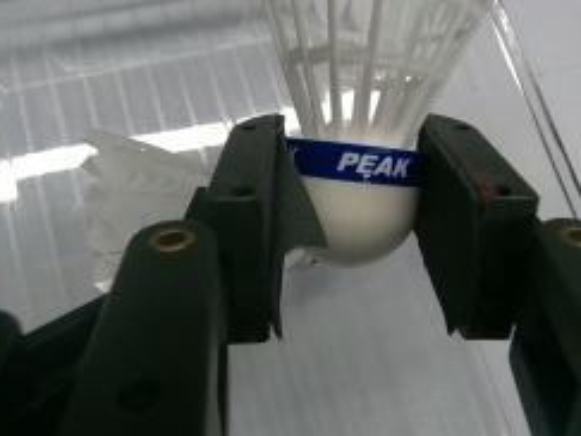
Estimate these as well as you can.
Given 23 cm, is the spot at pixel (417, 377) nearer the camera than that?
Yes

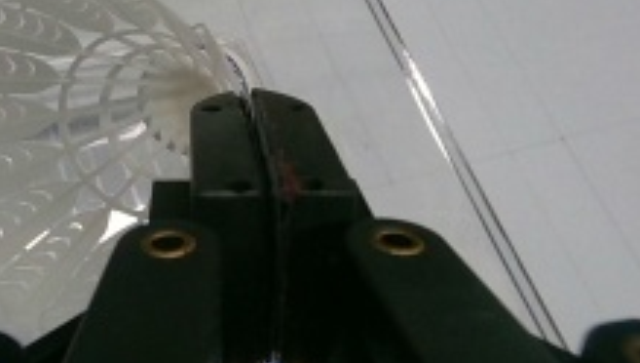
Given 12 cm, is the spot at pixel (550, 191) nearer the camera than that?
No

